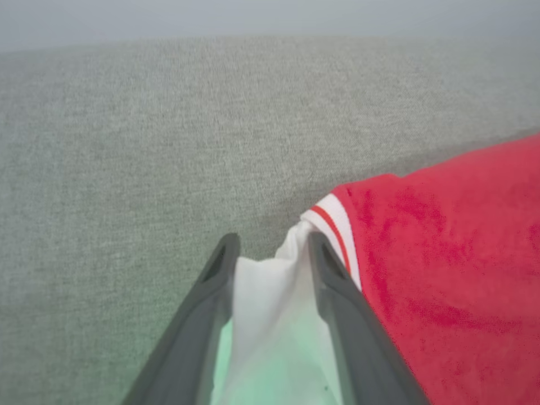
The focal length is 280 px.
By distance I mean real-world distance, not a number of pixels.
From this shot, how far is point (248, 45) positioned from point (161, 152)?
11.8 centimetres

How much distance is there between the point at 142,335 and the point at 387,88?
22.6cm

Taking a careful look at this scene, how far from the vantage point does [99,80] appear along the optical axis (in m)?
0.196

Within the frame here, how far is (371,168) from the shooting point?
17.6cm

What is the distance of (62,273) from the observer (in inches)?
5.56

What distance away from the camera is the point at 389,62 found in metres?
0.222

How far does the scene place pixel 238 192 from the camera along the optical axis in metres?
0.164

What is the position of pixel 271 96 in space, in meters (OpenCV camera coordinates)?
(0.002, -0.076, 0.198)

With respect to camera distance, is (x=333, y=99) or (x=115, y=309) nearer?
(x=115, y=309)

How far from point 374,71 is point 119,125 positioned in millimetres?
193

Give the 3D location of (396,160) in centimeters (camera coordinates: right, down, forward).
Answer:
(8.3, -2.8, 18.0)

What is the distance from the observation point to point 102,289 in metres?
0.139

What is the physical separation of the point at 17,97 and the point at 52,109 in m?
0.031

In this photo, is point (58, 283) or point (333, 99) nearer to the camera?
point (58, 283)

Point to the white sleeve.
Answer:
(268, 320)

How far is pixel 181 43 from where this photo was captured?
0.216 meters

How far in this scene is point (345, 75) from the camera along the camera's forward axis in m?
0.212
